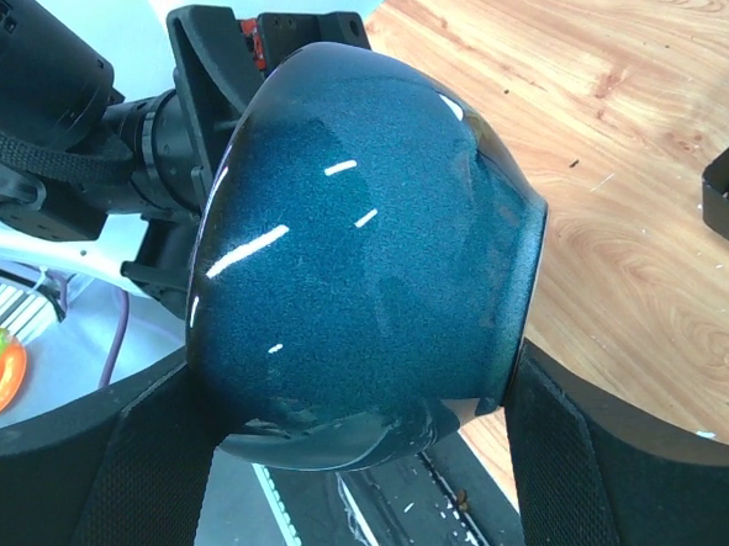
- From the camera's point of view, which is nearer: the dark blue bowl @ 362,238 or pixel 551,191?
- The dark blue bowl @ 362,238.
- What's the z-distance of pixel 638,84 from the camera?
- 42.5 centimetres.
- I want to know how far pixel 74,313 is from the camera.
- 70.4 centimetres.
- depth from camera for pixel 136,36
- 60.8 centimetres.
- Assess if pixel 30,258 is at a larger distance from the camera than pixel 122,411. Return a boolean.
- True
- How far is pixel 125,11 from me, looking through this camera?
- 58.5 centimetres.
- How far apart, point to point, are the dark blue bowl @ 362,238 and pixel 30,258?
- 41.8 centimetres.
